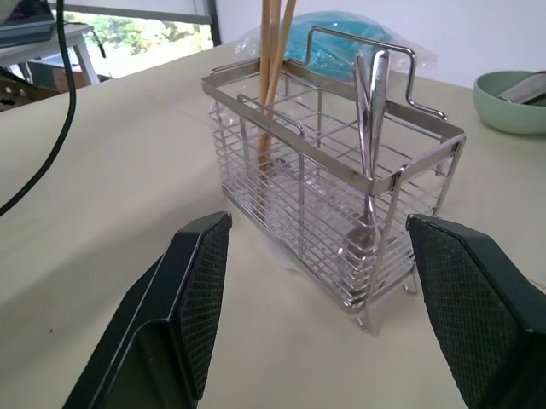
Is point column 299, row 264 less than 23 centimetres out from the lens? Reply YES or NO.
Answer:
NO
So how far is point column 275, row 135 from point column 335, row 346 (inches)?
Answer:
About 6.2 inches, straight-line.
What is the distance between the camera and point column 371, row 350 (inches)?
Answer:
Point column 371, row 350 sits about 9.4 inches away.
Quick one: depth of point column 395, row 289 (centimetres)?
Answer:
Maybe 27.5 centimetres.
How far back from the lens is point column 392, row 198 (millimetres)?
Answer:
185 millimetres, roughly.
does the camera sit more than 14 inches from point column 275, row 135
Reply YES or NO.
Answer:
NO
